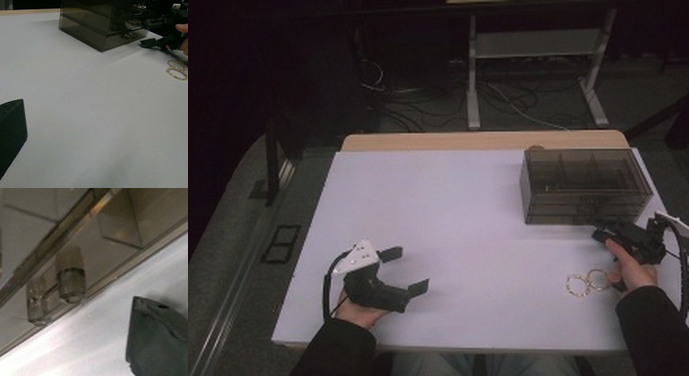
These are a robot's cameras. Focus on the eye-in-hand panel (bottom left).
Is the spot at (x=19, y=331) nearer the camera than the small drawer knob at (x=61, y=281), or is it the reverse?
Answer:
The small drawer knob at (x=61, y=281) is closest.
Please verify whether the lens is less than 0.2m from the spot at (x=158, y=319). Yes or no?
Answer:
Yes.
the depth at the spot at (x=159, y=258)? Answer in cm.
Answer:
11.1cm, roughly.
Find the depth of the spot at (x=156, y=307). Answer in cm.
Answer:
It's roughly 9.1cm from the lens.
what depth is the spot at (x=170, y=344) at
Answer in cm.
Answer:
7.2cm or so.
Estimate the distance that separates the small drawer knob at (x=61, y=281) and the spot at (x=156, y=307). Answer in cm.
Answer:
About 4.1cm, straight-line.
